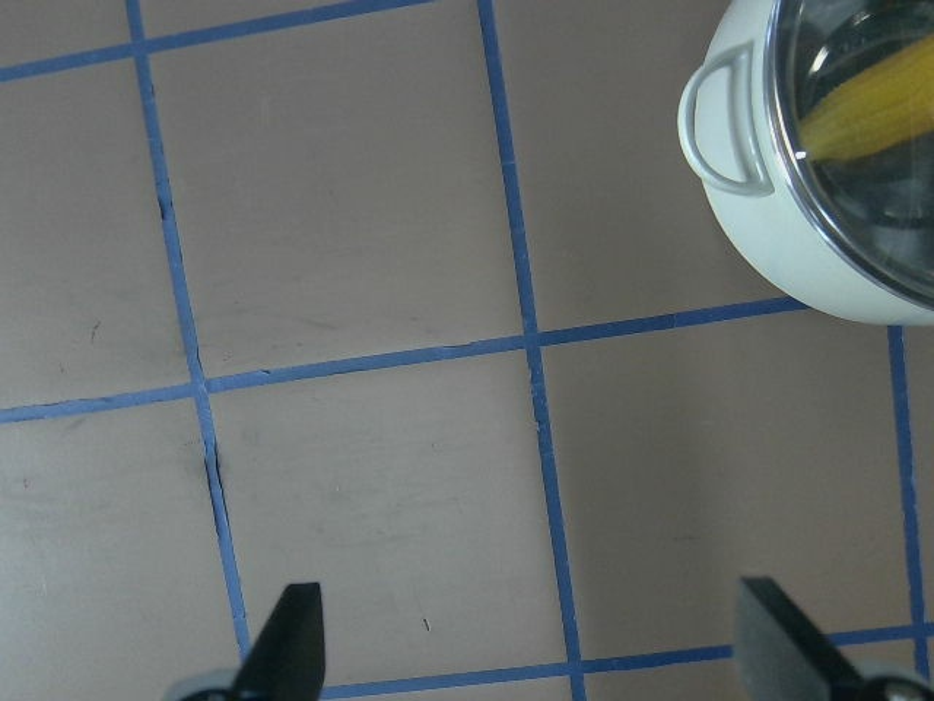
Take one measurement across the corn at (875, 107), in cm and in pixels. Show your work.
Actual span: about 4.3 cm
Edge pixels: (860, 73), (892, 145)
Span in the image = sqrt((892 - 860)^2 + (145 - 73)^2) = 79 px
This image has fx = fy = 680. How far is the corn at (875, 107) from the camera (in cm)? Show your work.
Distance from the camera = focal length * actual span / span in the image = 680 * 4.3 / 79 = 37.0 cm
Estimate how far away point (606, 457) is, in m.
0.47
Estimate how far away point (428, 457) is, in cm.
47.6
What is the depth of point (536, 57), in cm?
44.6
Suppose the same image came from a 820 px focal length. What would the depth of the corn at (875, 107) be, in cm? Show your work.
Distance from the camera = focal length * actual span / span in the image = 820 * 4.3 / 79 = 44.6 cm
